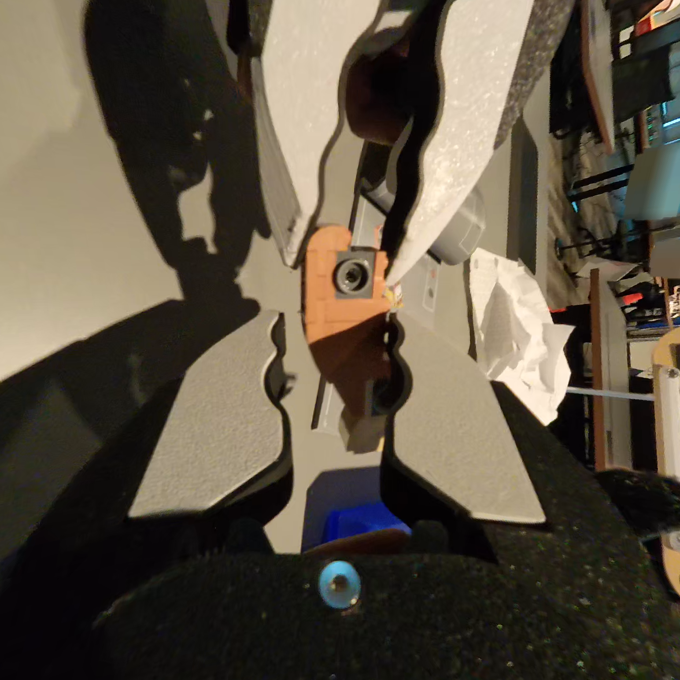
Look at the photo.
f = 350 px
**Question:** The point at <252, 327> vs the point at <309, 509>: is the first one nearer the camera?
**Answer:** Yes

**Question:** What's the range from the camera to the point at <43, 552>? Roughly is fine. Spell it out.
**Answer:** Six centimetres

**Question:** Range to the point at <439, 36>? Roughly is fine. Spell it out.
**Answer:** Ten centimetres

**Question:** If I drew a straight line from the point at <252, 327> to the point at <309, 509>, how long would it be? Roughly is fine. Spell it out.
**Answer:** Sixteen centimetres

